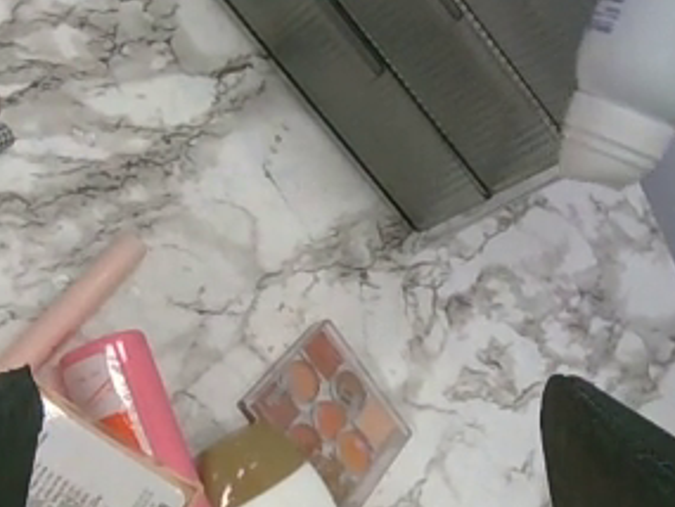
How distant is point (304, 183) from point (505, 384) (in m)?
0.17

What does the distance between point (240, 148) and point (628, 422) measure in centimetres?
35.1

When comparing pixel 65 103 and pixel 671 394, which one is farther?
pixel 671 394

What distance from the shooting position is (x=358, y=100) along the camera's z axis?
1.543ft

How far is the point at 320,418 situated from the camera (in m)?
0.41

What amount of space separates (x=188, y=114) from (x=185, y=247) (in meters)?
0.07

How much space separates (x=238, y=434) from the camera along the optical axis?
36.5cm

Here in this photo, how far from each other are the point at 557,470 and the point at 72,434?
0.657ft

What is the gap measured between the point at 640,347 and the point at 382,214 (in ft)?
0.82

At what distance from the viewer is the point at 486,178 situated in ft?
1.55

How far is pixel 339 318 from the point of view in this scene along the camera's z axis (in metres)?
0.45

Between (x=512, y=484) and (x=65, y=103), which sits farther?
(x=512, y=484)

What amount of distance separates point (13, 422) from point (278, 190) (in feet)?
1.07

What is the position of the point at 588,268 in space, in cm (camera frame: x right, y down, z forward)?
(17.2, 1.1, 63.8)

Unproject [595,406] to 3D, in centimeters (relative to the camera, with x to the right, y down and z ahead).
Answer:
(3.5, 2.1, 12.5)

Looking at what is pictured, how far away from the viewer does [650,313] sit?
0.68m

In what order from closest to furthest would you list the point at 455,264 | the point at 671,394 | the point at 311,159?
the point at 311,159
the point at 455,264
the point at 671,394

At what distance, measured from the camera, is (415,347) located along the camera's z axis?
0.48 m

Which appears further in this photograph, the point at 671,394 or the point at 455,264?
the point at 671,394

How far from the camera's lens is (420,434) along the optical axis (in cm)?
46.2

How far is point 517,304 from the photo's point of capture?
56.3 cm

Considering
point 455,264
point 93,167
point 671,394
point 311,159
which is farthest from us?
point 671,394

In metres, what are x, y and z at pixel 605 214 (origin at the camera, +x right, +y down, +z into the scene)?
(0.197, -0.028, 0.685)
